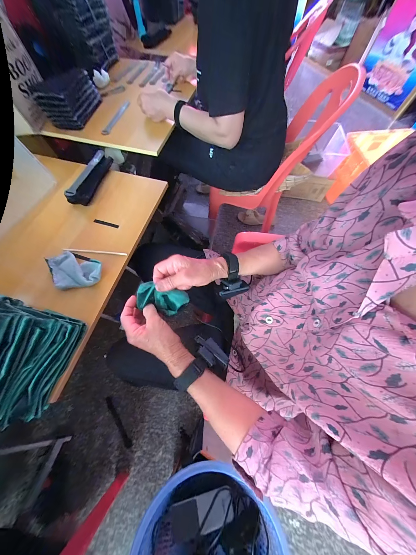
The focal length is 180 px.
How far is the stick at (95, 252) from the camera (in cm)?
46.8
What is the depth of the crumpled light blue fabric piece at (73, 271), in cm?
43.4
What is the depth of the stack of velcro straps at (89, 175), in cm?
53.8
